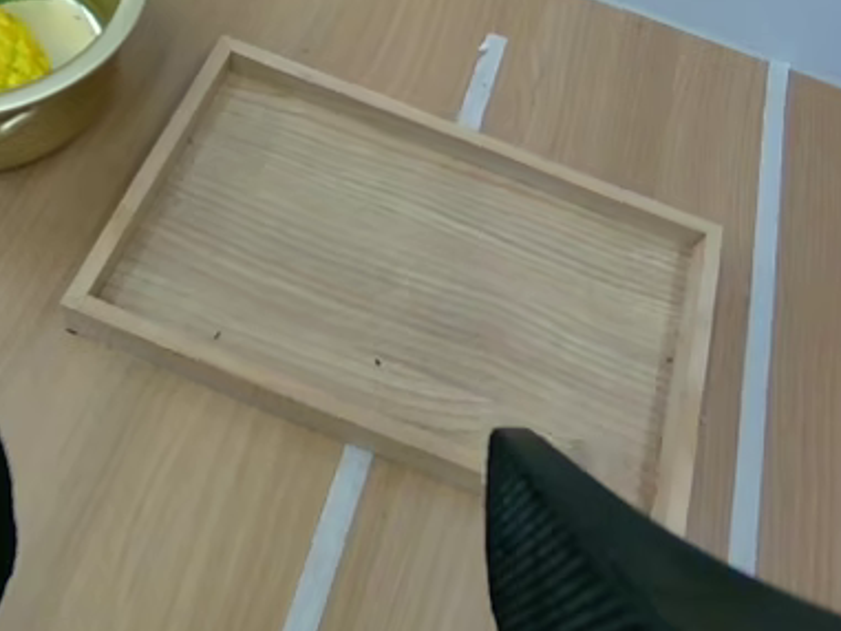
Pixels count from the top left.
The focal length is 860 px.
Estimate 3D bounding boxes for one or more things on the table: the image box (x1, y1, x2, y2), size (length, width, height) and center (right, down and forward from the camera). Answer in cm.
1. wooden tray: [64, 40, 720, 532], [25.9, 16.3, 2.3], [-0.2, -1.5, 38.4] cm

